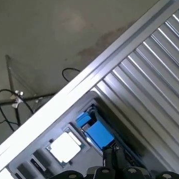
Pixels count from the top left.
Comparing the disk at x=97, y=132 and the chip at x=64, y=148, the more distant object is the chip.
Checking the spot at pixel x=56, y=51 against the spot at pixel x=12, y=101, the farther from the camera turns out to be the spot at pixel x=56, y=51.
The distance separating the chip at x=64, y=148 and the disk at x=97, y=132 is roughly 0.5 ft.
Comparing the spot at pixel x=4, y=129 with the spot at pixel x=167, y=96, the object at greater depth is the spot at pixel x=4, y=129.
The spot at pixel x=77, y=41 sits 4.0 ft from the camera.
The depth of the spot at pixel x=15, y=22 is 4.0 ft.
